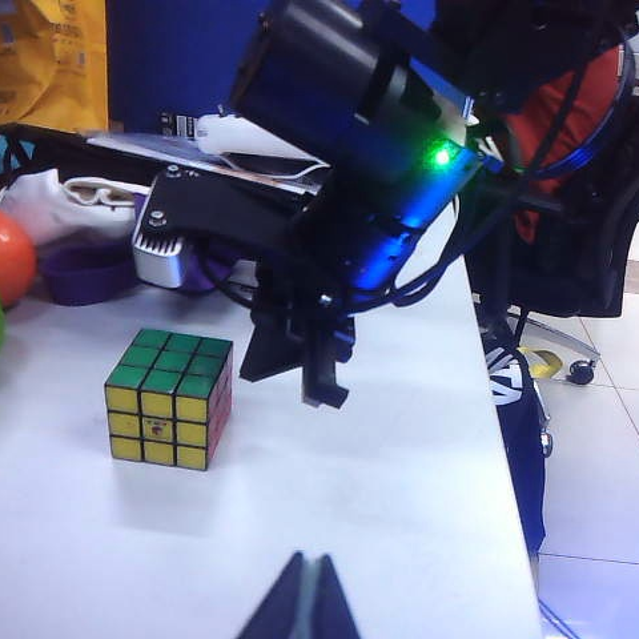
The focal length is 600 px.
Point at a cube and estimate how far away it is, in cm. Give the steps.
Pixel: (167, 392)
Opposite edges: (158, 464), (176, 333)
Size in the image = √((176 − 158)² + (464 − 333)²) = 132 px
Actual size ≈ 7.8 cm
Distance = focal length × actual size / size in the image = 600 × 7.8 / 132 = 35.5 cm
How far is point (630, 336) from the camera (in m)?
2.174
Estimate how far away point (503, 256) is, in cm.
128.3
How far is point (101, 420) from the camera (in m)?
0.383
